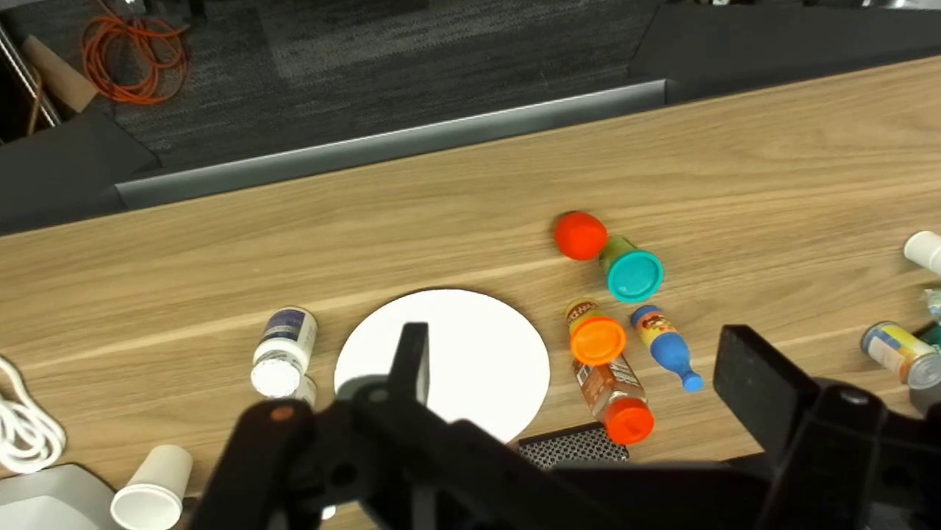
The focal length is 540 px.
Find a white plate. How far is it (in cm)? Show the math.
Location: (488, 355)
Endpoints: (358, 325), (548, 385)
Size in the image = √((548 - 358)² + (385 - 325)²) = 199 px
Real size ≈ 20.5 cm
Distance = focal length · real size / size in the image = 540 · 20.5 / 199 = 55.6 cm
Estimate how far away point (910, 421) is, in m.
0.114
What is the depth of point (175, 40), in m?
1.325
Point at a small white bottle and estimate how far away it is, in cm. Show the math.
Location: (285, 347)
Endpoints: (259, 342), (309, 363)
Size in the image = √((309 - 259)² + (363 - 342)²) = 54 px
Real size ≈ 4.6 cm
Distance = focal length · real size / size in the image = 540 · 4.6 / 54 = 46.0 cm
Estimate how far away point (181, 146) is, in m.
1.443
